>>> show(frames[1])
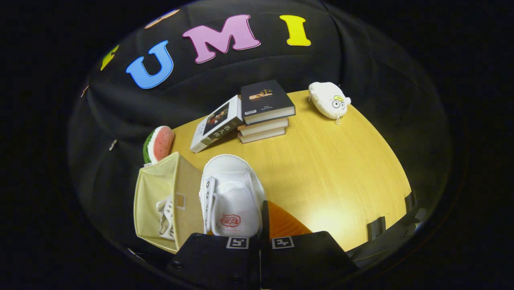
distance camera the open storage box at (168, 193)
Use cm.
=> Maybe 35.3 cm.
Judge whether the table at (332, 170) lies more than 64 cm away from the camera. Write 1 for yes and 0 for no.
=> 0
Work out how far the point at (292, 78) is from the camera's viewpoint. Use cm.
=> The point at (292, 78) sits about 65.9 cm away.
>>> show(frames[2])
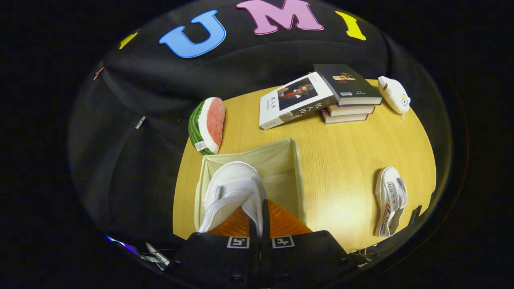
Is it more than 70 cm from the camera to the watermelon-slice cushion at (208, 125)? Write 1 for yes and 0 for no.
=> 0
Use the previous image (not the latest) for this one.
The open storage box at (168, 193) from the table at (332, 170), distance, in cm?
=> approx 54.1 cm
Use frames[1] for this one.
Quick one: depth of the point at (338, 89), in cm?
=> It's about 39.3 cm away.
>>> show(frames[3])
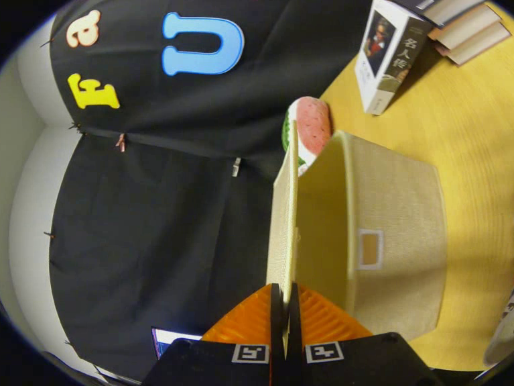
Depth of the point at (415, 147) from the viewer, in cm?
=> 28.0 cm or so.
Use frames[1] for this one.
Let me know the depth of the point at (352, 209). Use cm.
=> Close to 24.5 cm.
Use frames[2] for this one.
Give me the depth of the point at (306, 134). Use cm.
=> That's 40.5 cm.
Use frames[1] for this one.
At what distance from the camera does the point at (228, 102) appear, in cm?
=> The point at (228, 102) sits about 50.1 cm away.
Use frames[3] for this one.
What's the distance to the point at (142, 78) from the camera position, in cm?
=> It's about 71.8 cm away.
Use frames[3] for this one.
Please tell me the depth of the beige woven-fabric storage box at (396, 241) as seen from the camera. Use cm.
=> Roughly 17.0 cm from the viewpoint.
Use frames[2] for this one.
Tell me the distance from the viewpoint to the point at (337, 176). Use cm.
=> Close to 31.0 cm.
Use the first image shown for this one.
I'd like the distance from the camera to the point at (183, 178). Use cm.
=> 25.7 cm from the camera.
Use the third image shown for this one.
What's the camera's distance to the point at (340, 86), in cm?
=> The depth is 57.0 cm.
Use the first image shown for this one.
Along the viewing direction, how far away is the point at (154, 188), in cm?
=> Looks like 30.5 cm.
